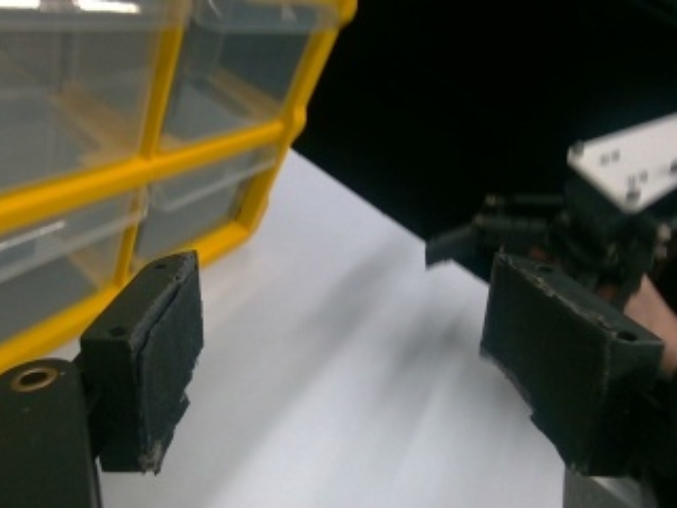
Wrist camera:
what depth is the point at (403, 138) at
1354 mm

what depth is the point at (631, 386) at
72 mm

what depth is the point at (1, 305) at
205 mm

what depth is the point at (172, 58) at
193 mm

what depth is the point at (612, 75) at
1057 mm

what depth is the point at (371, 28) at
1243 mm

